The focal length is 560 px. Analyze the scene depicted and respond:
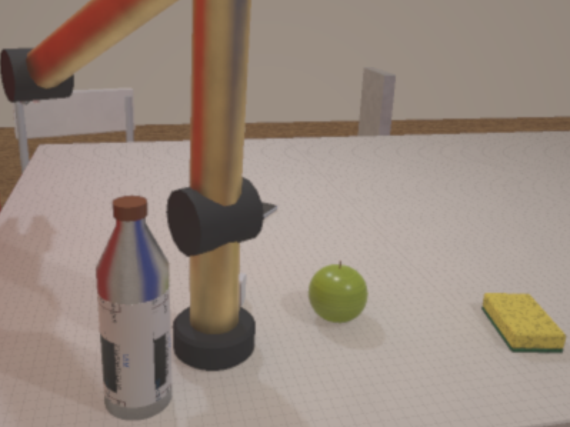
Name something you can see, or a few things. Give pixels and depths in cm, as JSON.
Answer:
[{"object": "bottle", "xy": [135, 316], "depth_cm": 49.6}, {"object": "sponge", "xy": [523, 323], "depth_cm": 67.8}]

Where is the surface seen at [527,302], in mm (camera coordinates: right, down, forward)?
(302, 110, 725)

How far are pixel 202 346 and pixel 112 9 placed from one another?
1.180ft

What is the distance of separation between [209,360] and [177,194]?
178 mm

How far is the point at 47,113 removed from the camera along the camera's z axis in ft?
6.431

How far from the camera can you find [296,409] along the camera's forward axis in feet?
1.846

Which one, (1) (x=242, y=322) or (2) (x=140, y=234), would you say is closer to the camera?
(2) (x=140, y=234)

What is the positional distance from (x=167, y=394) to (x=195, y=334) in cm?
7.2

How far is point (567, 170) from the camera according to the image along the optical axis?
1.358 m

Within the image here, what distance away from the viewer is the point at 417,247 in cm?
91.8

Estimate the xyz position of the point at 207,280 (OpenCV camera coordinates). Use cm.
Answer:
(-8.0, 6.9, 58.5)

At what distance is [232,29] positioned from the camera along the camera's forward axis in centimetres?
48.6

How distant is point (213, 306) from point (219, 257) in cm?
5.6

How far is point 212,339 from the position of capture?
0.601 m

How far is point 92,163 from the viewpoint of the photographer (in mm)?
1254

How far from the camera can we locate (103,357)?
1.721ft
